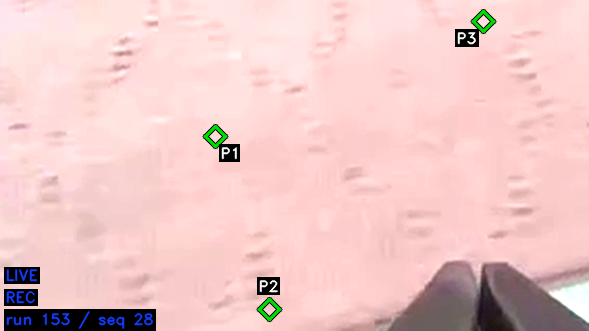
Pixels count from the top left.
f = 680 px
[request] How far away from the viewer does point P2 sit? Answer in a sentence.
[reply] From where the picture was taken, point P2 is about 172 mm away.
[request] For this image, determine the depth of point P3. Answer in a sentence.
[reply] From where the picture was taken, point P3 is about 224 mm away.
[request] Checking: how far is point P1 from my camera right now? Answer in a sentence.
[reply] Point P1 lies at roughly 205 mm from the camera.
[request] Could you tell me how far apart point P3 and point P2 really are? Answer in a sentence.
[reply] The distance of point P3 from point P2 is about 122 mm.
